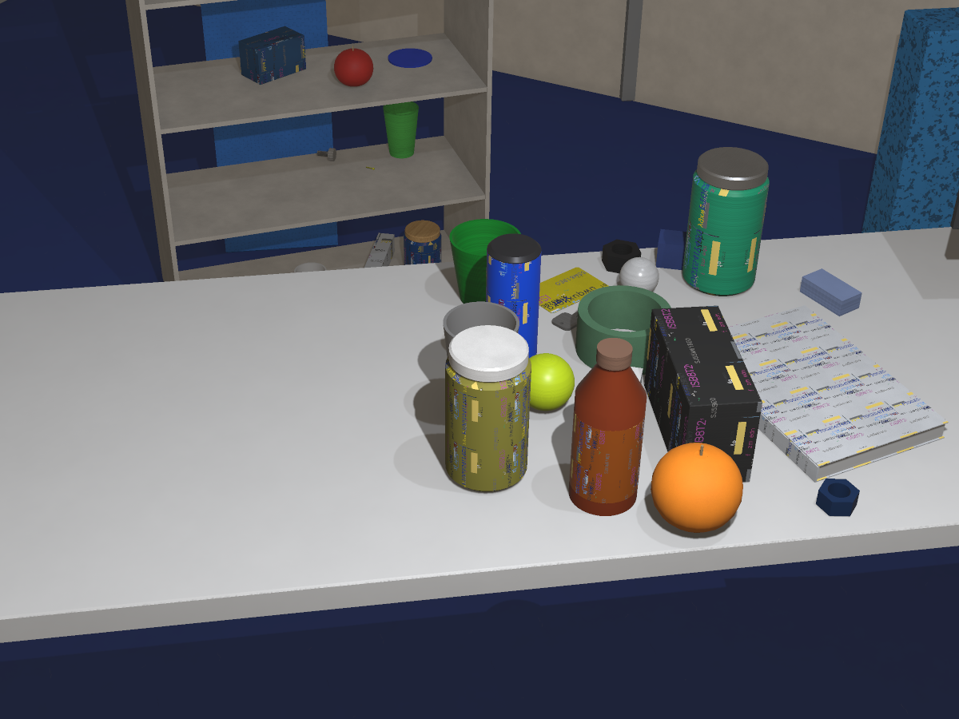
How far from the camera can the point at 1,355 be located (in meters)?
1.466

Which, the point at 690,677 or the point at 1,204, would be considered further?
the point at 1,204

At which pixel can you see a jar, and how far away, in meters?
[487,407], 1.240 meters

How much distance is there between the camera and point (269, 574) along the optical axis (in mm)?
1211

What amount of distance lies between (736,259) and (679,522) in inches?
16.08

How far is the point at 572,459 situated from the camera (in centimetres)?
127.0

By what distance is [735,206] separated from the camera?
4.933 ft

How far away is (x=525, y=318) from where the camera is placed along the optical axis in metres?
1.418

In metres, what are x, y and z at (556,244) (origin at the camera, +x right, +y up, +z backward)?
(0.184, 0.274, -3.435)

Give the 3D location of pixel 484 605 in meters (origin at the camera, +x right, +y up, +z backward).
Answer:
(0.009, -0.420, -2.452)

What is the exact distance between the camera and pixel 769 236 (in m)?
3.484

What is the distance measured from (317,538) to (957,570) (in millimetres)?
1638

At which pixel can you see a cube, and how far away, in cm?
(671, 249), 160.6 cm

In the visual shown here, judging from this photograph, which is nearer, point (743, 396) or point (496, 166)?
point (743, 396)

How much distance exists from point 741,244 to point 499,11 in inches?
108.57

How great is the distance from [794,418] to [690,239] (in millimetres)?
276

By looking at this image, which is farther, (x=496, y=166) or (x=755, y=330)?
(x=496, y=166)

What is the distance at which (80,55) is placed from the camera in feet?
14.094

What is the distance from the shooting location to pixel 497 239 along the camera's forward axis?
4.612 ft
